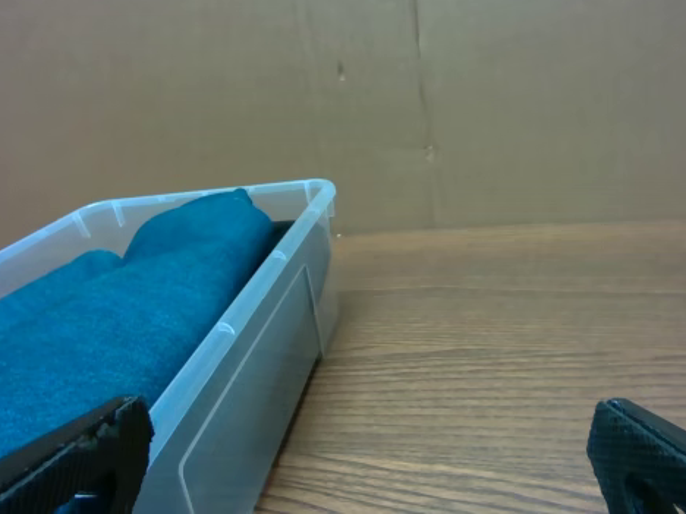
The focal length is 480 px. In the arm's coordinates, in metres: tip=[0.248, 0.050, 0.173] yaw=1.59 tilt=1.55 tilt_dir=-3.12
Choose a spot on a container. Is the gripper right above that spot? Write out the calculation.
Container: at (225, 404)
Where the gripper would land: below the image
Offset right in the image ~ -0.092 m
Offset up in the image ~ 0.116 m
Image right, in the arm's axes = (cos(yaw), sin(yaw)) = (cos(1.59), sin(1.59)) = (-0.019, 1.000)
Image up, in the arm's axes = (-sin(yaw), cos(yaw)) = (-1.000, -0.019)
Move = offset right * image right + offset up * image up = -0.092 * (-0.019, 1.000) + 0.116 * (-1.000, -0.019) = (-0.114, -0.094) m
Target = tip + move = (0.248, 0.050) + (-0.114, -0.094) = (0.134, -0.044) m
Length of the move = sqrt((-0.114)**2 + (-0.094)**2) = 0.148 m
Lined up (within 0.02 m)? 0.148 >= 0.02, so no
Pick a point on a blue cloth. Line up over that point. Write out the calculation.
Blue cloth: at (104, 346)
Where the gripper would land: below the image
Offset right in the image ~ -0.153 m
Offset up in the image ~ 0.133 m
Image right, in the arm's axes = (cos(yaw), sin(yaw)) = (cos(1.59), sin(1.59)) = (-0.019, 1.000)
Image up, in the arm's axes = (-sin(yaw), cos(yaw)) = (-1.000, -0.019)
Move = offset right * image right + offset up * image up = -0.153 * (-0.019, 1.000) + 0.133 * (-1.000, -0.019) = (-0.130, -0.156) m
Target = tip + move = (0.248, 0.050) + (-0.130, -0.156) = (0.118, -0.106) m
Length of the move = sqrt((-0.130)**2 + (-0.156)**2) = 0.203 m
Lined up before the move (within 0.02 m)? 0.203 >= 0.02, so no
